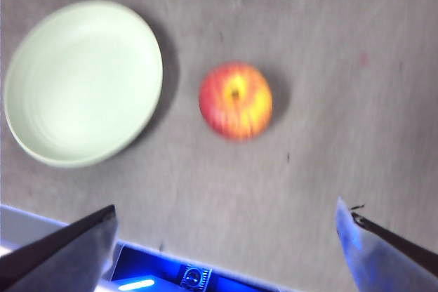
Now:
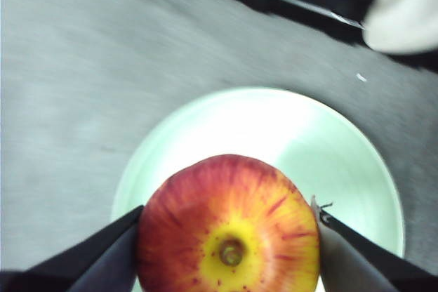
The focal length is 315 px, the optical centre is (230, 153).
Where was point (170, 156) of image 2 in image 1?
[33, 64]
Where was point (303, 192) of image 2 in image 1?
[120, 63]
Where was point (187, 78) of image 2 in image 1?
[41, 20]
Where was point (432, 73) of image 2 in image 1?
out of view
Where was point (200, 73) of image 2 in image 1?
[49, 14]
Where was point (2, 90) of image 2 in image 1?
out of view
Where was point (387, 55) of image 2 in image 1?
out of view
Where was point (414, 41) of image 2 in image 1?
out of view
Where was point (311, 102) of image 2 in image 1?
[109, 6]
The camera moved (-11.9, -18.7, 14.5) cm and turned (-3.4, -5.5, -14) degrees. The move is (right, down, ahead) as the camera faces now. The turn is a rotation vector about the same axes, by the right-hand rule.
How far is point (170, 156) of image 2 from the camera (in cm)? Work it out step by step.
Same point in image 1: (33, 64)
Lens distortion: small
Without the rotation = (33, 64) rotated by (3.4, 5.5, 14) degrees = (97, 8)
Shift in y = 8 − 156 = -148 px
Pixels from centre = 8 − 153 = -145 px
Depth = (focal length × move down − pixels from centre × move ahead) ÷ shift = (315 × (-18.7) − (-145) × 14.5) ÷ (-148) = (-5890.5 − (-2102.5)) ÷ (-148) = -3788 ÷ (-148) = 25.6 cm
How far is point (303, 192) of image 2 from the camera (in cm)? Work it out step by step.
Same point in image 1: (120, 63)
Lens distortion: small
Without the rotation = (120, 63) rotated by (3.4, 5.5, 14) degrees = (178, 25)
Shift in y = 25 − 192 = -167 px
Pixels from centre = 25 − 153 = -128 px
Depth = (focal length × move down − pixels from centre × move ahead) ÷ shift = (315 × (-18.7) − (-128) × 14.5) ÷ (-167) = (-5890.5 − (-1856)) ÷ (-167) = -4034.5 ÷ (-167) = 24.2 cm
